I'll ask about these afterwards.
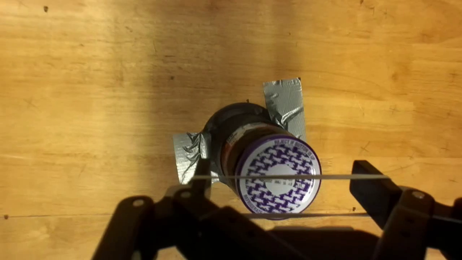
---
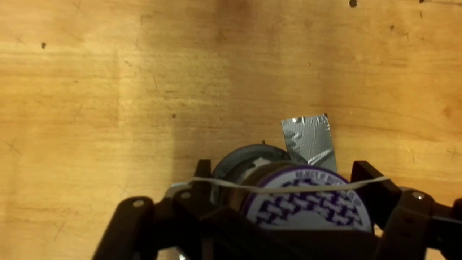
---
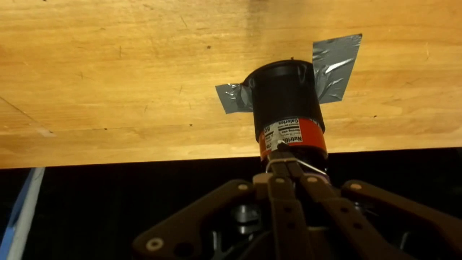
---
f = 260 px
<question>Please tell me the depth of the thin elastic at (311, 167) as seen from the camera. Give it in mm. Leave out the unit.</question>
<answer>252</answer>
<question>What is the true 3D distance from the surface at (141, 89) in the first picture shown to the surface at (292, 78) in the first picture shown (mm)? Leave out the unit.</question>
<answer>175</answer>
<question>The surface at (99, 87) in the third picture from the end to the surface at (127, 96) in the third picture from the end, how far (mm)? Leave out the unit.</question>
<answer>30</answer>
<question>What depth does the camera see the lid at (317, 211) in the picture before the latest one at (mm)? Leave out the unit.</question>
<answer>124</answer>
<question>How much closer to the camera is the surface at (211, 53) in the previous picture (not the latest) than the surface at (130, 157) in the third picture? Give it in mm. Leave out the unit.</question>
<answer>245</answer>
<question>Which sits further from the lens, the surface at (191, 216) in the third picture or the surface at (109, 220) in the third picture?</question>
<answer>surface at (109, 220) in the third picture</answer>
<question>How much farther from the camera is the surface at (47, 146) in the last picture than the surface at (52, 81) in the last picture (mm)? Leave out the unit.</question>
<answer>148</answer>
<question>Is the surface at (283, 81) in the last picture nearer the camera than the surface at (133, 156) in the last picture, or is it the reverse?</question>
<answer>surface at (283, 81) in the last picture</answer>
